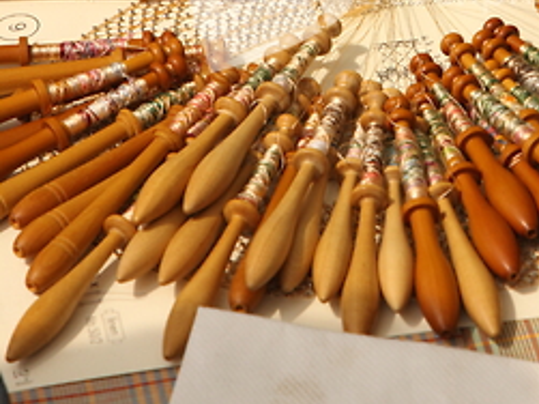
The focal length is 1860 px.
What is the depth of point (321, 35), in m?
0.94
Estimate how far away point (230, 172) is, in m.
0.85
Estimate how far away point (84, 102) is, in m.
0.92
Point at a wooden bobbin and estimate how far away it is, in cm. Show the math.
Location: (428, 243)
Opposite edges: (396, 95), (445, 332)
Size in the image = sqrt((445 - 396)**2 + (332 - 95)**2) = 242 px
Actual size ~ 10.5 cm
Depth = focal length * actual size / size in the image = 1860 * 10.5 / 242 = 80.7 cm
